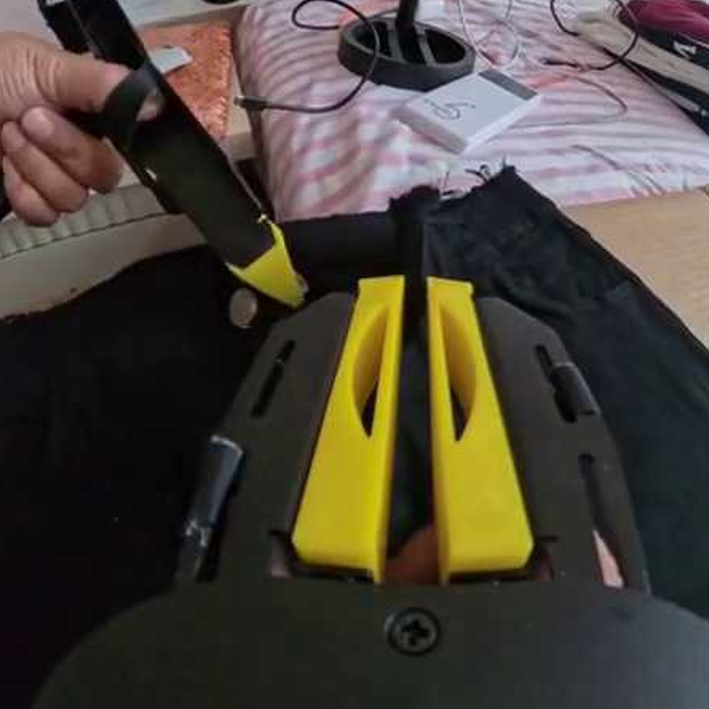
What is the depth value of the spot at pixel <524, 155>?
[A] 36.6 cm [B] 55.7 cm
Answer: [B] 55.7 cm
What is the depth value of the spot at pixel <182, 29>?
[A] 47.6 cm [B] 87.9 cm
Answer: [B] 87.9 cm
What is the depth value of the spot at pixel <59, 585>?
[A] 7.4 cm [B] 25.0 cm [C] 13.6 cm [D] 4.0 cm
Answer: [B] 25.0 cm
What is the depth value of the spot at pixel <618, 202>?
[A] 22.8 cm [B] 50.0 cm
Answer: [B] 50.0 cm
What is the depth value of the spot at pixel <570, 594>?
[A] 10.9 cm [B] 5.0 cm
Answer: [B] 5.0 cm
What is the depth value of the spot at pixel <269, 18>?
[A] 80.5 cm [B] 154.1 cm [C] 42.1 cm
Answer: [A] 80.5 cm
